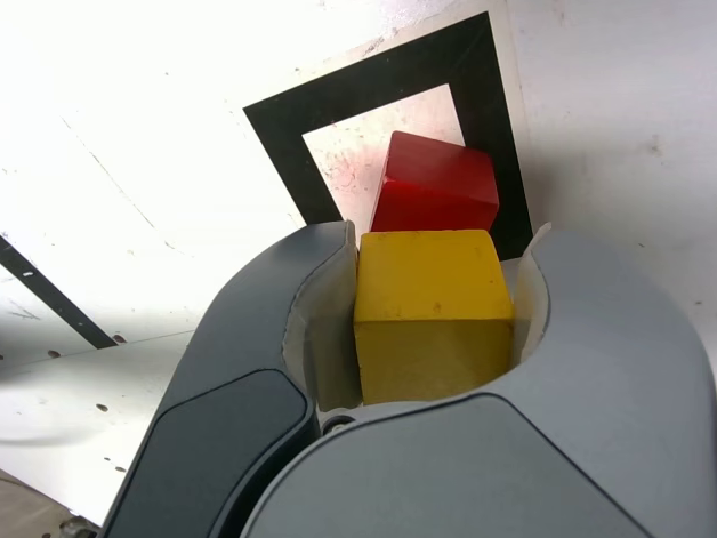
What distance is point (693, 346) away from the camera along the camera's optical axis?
67 mm

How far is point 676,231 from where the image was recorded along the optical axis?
0.622 ft

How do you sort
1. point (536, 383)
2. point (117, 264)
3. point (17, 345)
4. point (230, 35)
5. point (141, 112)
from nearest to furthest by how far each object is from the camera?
point (536, 383) → point (230, 35) → point (141, 112) → point (117, 264) → point (17, 345)

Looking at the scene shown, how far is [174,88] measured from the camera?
0.176 meters

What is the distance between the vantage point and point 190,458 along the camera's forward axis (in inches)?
2.52

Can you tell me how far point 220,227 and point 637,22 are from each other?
18.6 centimetres

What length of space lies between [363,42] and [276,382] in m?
0.130

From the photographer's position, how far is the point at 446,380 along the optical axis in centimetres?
11.7

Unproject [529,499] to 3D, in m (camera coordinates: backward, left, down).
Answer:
(-0.050, -0.019, 0.026)

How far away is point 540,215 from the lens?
0.193 metres

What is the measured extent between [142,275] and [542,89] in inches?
8.64

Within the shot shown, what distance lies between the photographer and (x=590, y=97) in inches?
6.27

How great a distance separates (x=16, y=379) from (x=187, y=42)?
32.3cm

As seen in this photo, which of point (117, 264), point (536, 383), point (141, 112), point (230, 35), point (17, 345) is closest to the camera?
point (536, 383)

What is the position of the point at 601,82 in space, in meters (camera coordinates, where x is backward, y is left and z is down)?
(-0.156, -0.085, -0.065)

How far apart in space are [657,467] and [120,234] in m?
0.243

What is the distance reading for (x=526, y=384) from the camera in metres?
0.063

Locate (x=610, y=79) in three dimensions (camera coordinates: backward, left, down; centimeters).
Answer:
(-15.4, -8.8, -6.6)

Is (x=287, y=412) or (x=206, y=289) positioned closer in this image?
(x=287, y=412)

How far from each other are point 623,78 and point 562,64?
0.022 meters

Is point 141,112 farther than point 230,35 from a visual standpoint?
Yes

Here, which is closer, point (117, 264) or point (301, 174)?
point (301, 174)

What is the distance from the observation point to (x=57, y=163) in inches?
8.14
